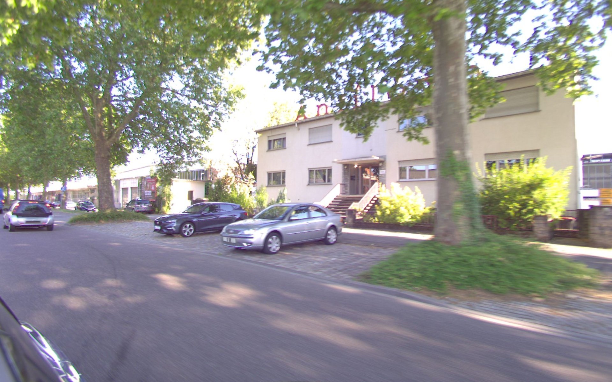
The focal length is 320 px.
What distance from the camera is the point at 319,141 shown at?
25.1 m

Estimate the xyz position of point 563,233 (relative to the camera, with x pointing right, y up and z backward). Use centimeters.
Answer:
(1118, -182, -1358)

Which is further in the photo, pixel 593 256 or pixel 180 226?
pixel 180 226

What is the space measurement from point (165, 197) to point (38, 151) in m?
16.4

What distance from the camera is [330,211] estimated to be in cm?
1111

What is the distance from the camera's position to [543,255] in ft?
19.3

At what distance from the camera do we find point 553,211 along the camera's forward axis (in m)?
11.6

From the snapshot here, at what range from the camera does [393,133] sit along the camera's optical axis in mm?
20991

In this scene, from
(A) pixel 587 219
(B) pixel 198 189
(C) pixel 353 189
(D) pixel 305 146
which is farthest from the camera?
(B) pixel 198 189

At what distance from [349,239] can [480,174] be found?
411 inches

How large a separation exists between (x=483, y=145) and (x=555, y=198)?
21.9ft

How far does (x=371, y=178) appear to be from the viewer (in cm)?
2580

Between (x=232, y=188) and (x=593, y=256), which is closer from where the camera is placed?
(x=593, y=256)

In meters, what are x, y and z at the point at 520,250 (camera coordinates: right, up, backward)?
(4.07, -1.09, -5.90)

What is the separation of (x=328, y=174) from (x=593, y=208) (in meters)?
20.6

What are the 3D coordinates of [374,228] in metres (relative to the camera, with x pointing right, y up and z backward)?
(3.58, -1.84, -15.49)

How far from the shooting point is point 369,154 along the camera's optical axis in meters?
22.1

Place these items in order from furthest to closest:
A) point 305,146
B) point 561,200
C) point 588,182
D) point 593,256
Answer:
point 305,146 > point 588,182 > point 561,200 > point 593,256

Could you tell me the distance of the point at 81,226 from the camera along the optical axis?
58.3 feet

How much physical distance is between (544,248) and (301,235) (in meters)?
5.98

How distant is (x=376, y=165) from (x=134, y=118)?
19.6m

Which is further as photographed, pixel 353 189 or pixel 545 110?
pixel 353 189

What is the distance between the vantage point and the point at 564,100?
598 inches
